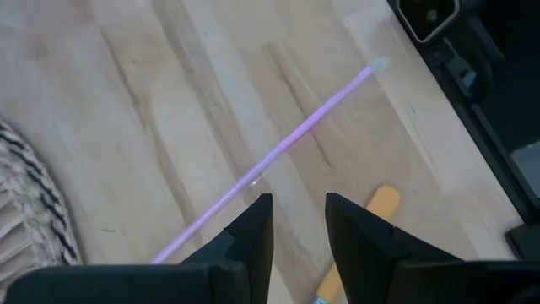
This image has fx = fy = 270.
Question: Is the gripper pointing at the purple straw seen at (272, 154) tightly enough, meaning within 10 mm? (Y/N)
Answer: N.

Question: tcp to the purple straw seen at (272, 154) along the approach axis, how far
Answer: 0.104 m.

